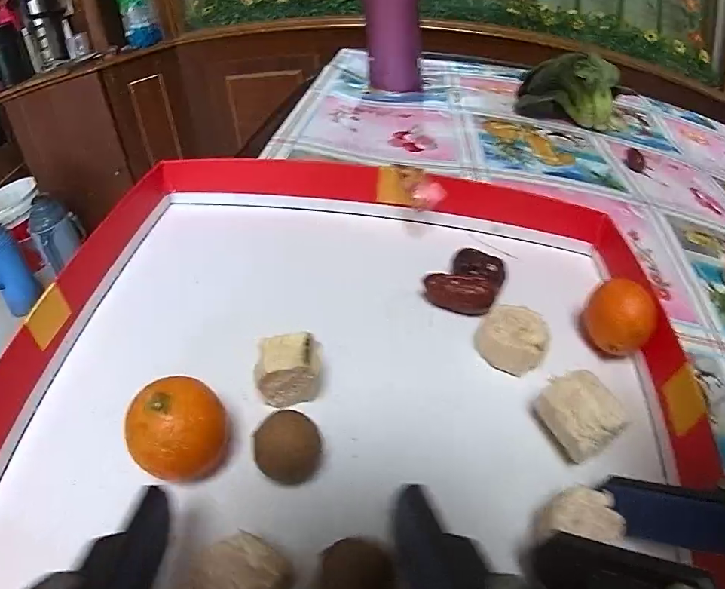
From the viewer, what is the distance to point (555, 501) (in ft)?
0.397

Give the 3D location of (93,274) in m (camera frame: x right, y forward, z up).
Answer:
(-0.121, 0.186, 0.013)

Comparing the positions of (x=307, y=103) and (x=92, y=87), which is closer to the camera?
(x=307, y=103)

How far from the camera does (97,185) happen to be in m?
1.328

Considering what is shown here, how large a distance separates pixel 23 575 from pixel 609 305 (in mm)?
241

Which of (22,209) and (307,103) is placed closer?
(307,103)

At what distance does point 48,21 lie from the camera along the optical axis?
114.1 cm

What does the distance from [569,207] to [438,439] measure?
0.533 ft

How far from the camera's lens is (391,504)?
0.130 m

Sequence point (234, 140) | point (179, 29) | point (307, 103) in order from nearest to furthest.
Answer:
1. point (307, 103)
2. point (179, 29)
3. point (234, 140)

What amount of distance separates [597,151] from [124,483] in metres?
0.455

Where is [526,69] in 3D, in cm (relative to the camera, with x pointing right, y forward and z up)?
(25.9, 61.9, 34.9)

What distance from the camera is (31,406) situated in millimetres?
141

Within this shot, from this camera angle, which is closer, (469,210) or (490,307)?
(490,307)

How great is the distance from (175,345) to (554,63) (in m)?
0.422

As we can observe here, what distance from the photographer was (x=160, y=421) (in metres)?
0.117

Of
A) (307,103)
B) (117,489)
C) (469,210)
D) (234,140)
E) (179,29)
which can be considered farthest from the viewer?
(234,140)

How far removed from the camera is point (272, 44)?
117.9 centimetres

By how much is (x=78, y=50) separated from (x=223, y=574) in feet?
5.449

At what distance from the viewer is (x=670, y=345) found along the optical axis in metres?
0.168

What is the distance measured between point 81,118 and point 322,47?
29.24 inches

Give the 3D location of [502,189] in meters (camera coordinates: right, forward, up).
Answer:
(0.077, 0.242, 0.059)

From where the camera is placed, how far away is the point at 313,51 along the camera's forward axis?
3.908 ft
